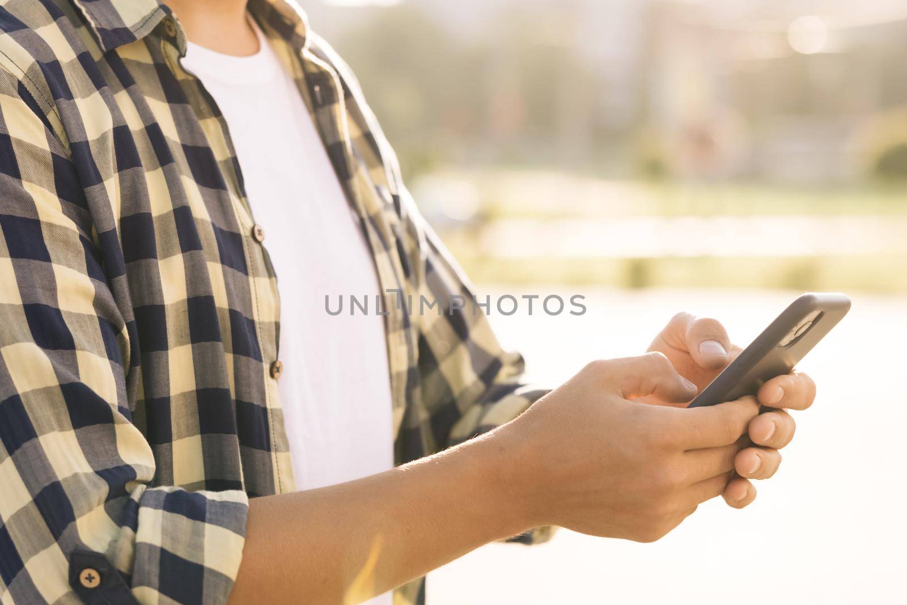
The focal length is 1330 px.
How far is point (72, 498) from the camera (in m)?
0.682
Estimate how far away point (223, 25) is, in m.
0.967
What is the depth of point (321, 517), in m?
0.724
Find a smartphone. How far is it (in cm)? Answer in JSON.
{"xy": [778, 346], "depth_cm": 79.5}
